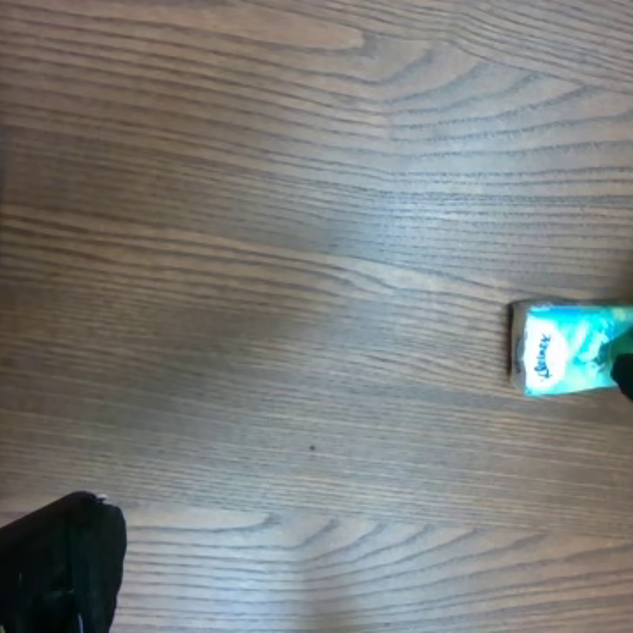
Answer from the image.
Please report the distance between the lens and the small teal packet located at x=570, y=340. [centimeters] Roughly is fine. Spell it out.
thirty-three centimetres

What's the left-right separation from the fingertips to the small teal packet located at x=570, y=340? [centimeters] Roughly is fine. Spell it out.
right eleven centimetres

